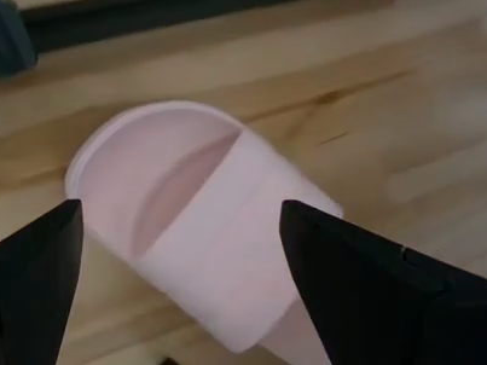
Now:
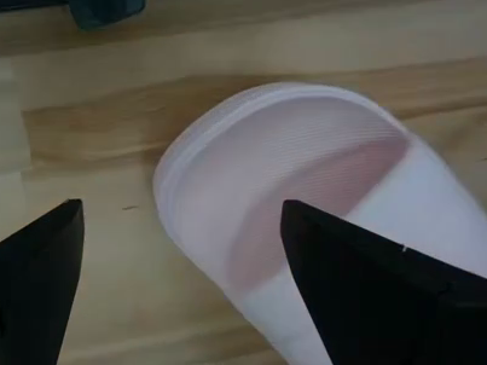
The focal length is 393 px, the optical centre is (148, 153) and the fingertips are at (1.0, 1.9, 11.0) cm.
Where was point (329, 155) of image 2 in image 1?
[194, 152]
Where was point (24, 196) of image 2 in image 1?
out of view
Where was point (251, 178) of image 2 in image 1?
[141, 177]
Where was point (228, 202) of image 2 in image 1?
[127, 198]
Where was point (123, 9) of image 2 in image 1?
[22, 64]
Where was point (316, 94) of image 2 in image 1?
[173, 108]
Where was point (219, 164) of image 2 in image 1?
[114, 170]
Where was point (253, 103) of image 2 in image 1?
[126, 120]
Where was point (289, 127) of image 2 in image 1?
[161, 136]
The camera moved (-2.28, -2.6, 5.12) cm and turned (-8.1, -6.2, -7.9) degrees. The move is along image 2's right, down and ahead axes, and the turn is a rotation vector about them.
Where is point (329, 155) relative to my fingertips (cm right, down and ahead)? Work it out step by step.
Match in image 1: (194, 152)
Lens distortion: small
Corrected for the turn = (194, 152) rotated by (8.1, 6.2, 7.9) degrees = (242, 105)
Parallax in x = 242 - 329 = -87 px
Pixels from centre = 242 - 148 = 94 px
Depth = (focal length × move right - pixels from centre × move ahead) / parallax = (393 × (-2.28) - 94 × 5.12) / (-87) = (-896.04 - 481.28) / (-87) = -1377.32 / (-87) = 15.8 cm
Right of the camera = (x - centre x) × depth / focal length = (329 - 148) × 15.8 / 393 = 7.3 cm
Down from the camera = (y - centre y) × depth / focal length = (155 - 153) × 15.8 / 393 = 0.1 cm
Offset = (right, down, depth) - fingertips = (7.3, 0.1, 15.8) - (1.0, 1.9, 11.0) = (6.3, -1.8, 4.8) cm
Is that point where the fingertips would close? no
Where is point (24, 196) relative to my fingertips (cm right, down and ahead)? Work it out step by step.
Match in image 1: out of view, so can't triangulate
Estimated depth ≈ 16.2 cm
Right of the camera = (x - centre x) × depth / focal length = (24 - 148) × 16.2 / 393 = -5.1 cm
Down from the camera = (y - centre y) × depth / focal length = (196 - 153) × 16.2 / 393 = 1.8 cm
Offset = (right, down, depth) - fingertips = (-5.1, 1.8, 16.2) - (1.0, 1.9, 11.0) = (-6.1, -0.1, 5.2) cm
Is that point where the fingertips would close? no
